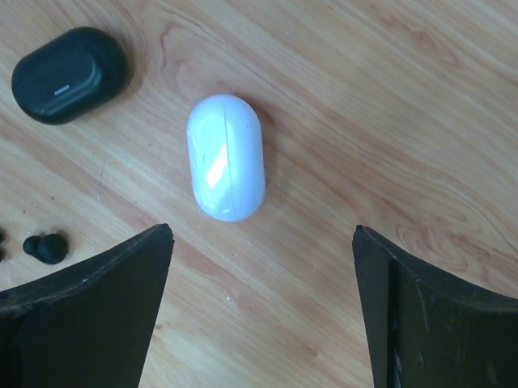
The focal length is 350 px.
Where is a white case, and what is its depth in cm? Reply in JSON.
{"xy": [226, 167], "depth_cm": 17.5}
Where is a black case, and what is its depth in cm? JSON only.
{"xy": [70, 74], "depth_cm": 17.7}
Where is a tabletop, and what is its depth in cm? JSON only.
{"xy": [459, 121], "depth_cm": 17.9}
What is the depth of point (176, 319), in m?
0.231
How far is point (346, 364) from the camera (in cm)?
22.2
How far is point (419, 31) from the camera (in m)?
0.172
